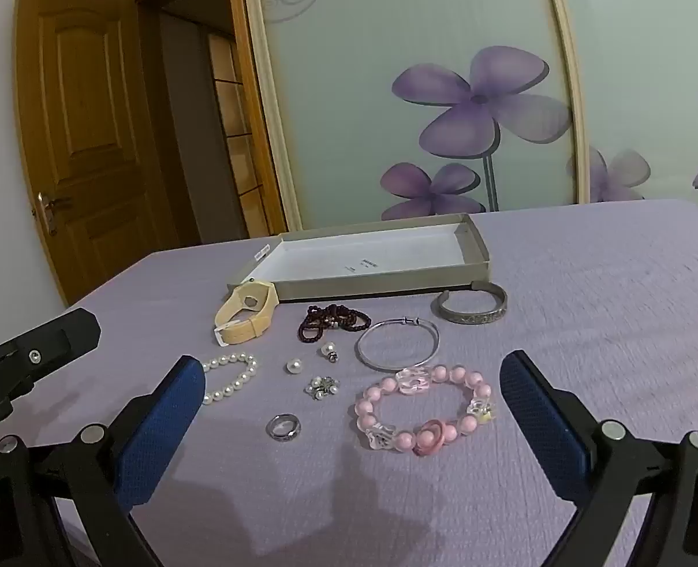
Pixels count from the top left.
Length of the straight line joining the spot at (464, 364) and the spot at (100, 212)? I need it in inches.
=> Approx. 62.9 in.
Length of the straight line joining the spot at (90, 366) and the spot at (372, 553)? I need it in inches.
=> Approx. 13.9 in.
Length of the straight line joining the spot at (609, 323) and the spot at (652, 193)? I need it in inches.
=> Approx. 37.2 in.
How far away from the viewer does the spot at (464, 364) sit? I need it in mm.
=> Approx. 248 mm.
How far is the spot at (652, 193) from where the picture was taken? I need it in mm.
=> Approx. 776 mm.
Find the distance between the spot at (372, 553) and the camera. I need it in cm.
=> Approx. 13.3 cm.
